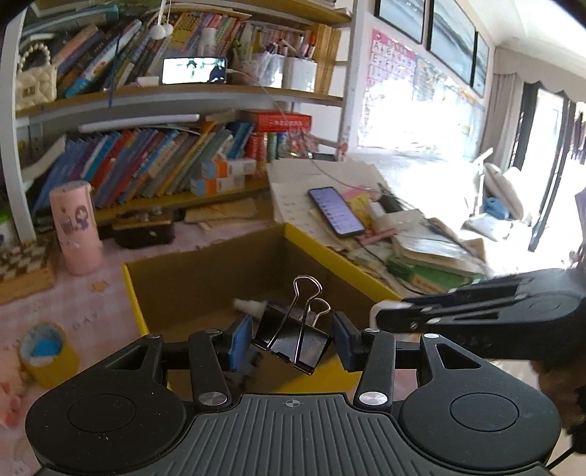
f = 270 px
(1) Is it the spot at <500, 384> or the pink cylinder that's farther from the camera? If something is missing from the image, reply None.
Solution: I think the pink cylinder.
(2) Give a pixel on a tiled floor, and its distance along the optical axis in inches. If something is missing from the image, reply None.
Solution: None
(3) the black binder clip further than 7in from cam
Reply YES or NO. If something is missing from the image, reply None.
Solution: NO
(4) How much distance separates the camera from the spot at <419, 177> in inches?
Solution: It's 65.7in away.
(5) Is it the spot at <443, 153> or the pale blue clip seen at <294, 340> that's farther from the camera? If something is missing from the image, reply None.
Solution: None
